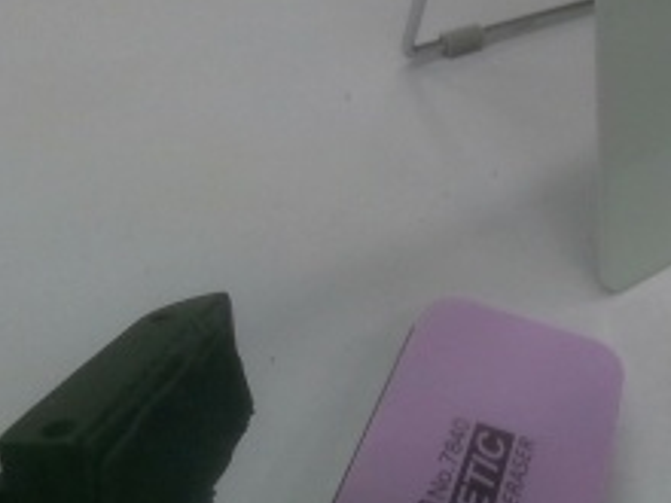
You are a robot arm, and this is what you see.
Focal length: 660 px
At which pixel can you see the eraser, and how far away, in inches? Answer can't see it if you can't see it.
x=471, y=480, 5.1 inches
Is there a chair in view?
No.
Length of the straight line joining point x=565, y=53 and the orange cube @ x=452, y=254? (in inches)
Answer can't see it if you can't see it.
can't see it
